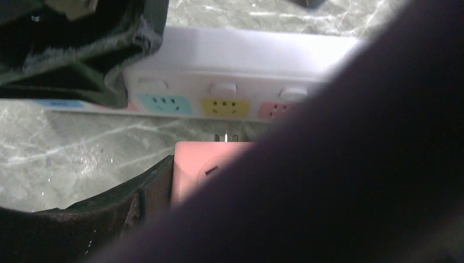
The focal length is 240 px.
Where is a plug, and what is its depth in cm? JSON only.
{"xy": [202, 161], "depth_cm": 13.2}
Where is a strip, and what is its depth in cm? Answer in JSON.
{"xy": [235, 60], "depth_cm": 12.7}
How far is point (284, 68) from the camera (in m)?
0.126
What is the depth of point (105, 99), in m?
0.143
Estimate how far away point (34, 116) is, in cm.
20.0
